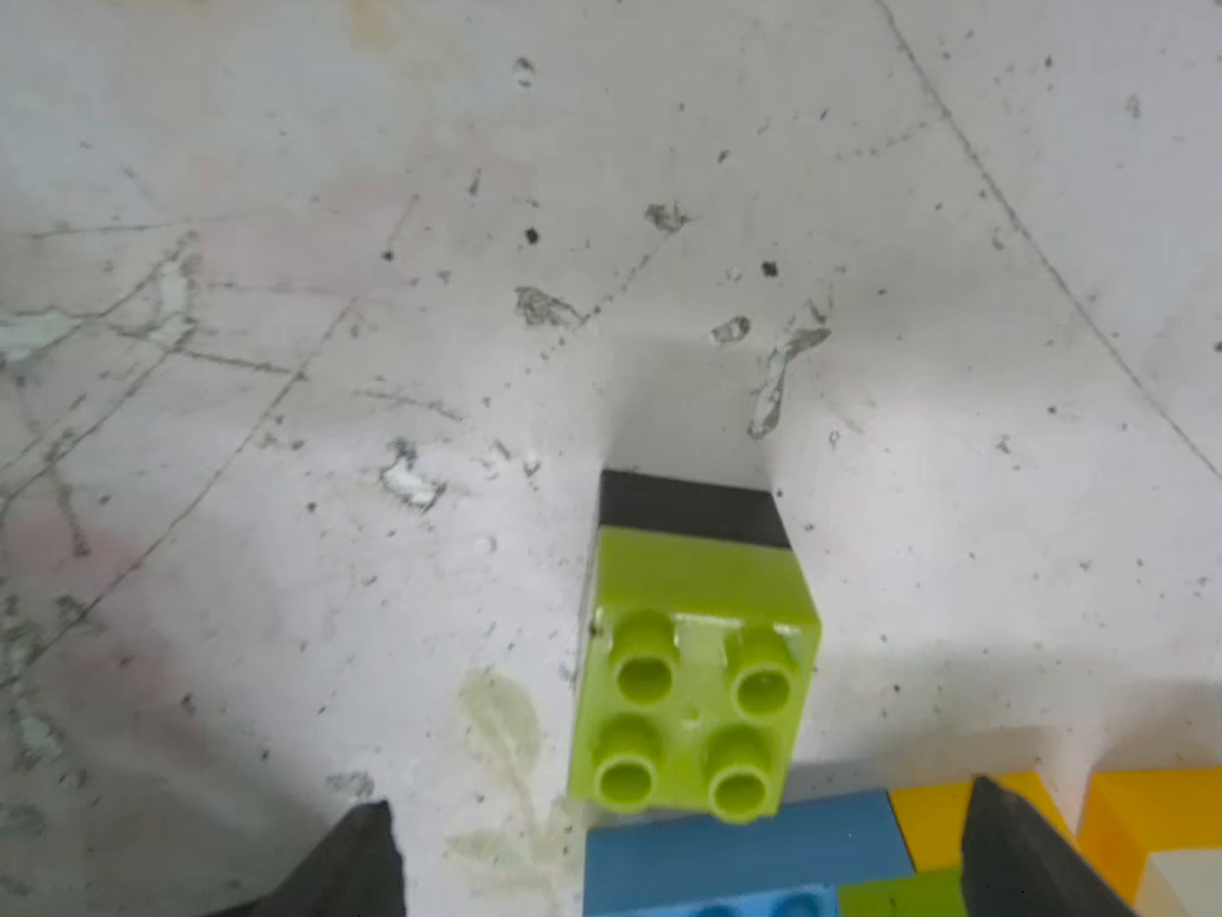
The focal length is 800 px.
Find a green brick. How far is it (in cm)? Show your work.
Location: (701, 611)
Opposite edges: (583, 664), (806, 690)
Apparent span = sqrt((806 - 583)^2 + (690 - 664)^2) = 225 px
Real span ≈ 3.1 cm
Depth = focal length * real span / apparent span = 800 * 3.1 / 225 = 11.0 cm
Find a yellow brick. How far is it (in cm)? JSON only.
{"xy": [1195, 808], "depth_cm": 16.3}
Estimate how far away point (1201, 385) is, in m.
0.144
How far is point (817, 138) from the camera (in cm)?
12.6
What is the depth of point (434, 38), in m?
0.118
